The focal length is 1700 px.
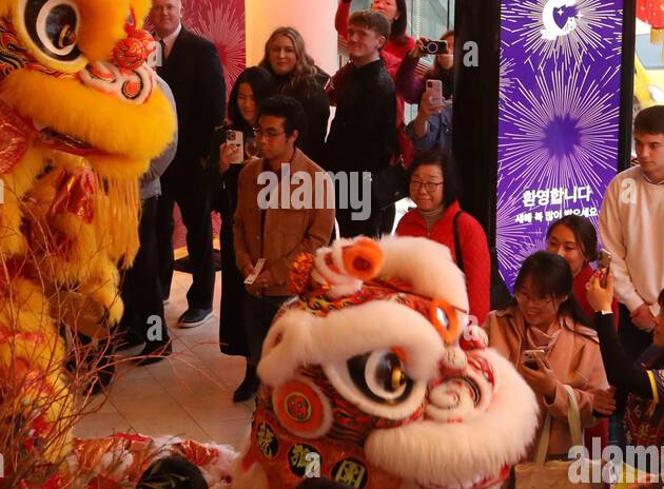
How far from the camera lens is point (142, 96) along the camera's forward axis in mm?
5380

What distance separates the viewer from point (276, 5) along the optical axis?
9230 mm

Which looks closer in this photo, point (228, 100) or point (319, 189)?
point (319, 189)

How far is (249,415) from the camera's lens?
7.02 meters

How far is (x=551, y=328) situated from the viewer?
196 inches

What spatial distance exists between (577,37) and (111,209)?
2034mm

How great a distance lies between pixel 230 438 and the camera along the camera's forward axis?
22.2 ft

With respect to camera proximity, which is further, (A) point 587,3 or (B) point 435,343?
(A) point 587,3

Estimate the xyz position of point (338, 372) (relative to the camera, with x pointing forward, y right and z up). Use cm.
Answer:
(426, 2, -32)

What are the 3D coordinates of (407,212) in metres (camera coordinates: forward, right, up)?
(5.99, 0.27, 0.11)

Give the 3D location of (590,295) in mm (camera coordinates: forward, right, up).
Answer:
(5466, 833, -164)

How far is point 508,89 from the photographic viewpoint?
6335mm

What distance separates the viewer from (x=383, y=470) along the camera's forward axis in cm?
436

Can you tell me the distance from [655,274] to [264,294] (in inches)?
62.9

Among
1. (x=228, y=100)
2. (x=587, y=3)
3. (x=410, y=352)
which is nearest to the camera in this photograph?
(x=410, y=352)

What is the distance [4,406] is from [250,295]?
13.0ft

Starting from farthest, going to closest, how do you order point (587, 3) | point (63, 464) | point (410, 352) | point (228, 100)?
point (228, 100) > point (587, 3) > point (410, 352) > point (63, 464)

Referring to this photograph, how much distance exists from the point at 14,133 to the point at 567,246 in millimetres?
1812

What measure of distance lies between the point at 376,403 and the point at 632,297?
2.07 meters

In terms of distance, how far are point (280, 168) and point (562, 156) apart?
3.54 feet

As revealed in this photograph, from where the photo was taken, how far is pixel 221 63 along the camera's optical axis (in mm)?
8087

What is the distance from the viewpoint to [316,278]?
173 inches

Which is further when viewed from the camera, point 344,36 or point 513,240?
point 344,36
